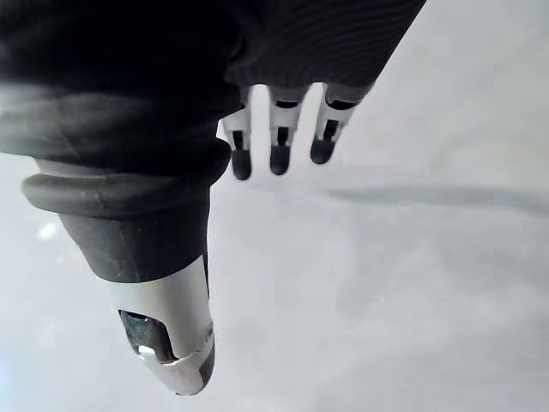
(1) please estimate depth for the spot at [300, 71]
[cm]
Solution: 7.6 cm
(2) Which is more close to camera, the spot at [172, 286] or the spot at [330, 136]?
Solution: the spot at [172, 286]
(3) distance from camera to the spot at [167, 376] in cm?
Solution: 7.5 cm
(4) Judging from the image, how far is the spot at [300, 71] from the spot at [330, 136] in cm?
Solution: 10.2 cm
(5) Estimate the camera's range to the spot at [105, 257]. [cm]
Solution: 5.6 cm
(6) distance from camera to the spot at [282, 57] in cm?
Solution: 6.9 cm
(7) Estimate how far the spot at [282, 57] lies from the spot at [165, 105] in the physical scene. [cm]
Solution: 3.9 cm
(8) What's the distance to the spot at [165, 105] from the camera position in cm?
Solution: 4.6 cm
